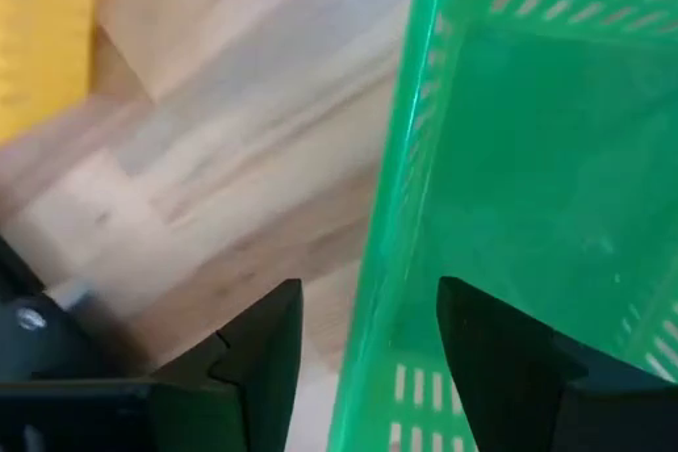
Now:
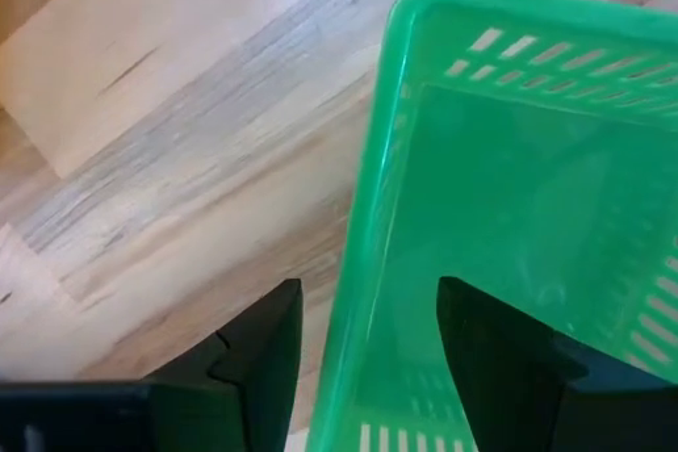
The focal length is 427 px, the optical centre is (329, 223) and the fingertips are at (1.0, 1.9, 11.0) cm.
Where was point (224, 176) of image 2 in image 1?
[311, 102]
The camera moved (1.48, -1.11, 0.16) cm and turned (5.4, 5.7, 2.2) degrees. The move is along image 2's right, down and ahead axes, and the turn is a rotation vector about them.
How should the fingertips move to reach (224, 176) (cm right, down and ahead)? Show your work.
In image 1: (311, 102)
Lens distortion: small
Corrected for the turn = (311, 102) rotated by (-5.4, -5.7, -2.2) degrees = (265, 145)
Disparity in x = 265 - 224 = 41 px
Pixels from centre = 265 - 329 = -64 px
Depth = (focal length * move right - pixels from centre * move ahead) / disparity = (427 * 1.48 - (-64) * 0.16) / 41 = (631.96 - (-10.24)) / 41 = 642.2 / 41 = 15.7 cm
Right of the camera = (x - centre x) * depth / focal length = (224 - 329) * 15.7 / 427 = -3.9 cm
Down from the camera = (y - centre y) * depth / focal length = (176 - 223) * 15.7 / 427 = -1.7 cm
Offset = (right, down, depth) - fingertips = (-3.9, -1.7, 15.7) - (1.0, 1.9, 11.0) = (-4.9, -3.6, 4.7) cm
Would the fingertips close on that exact spot? no
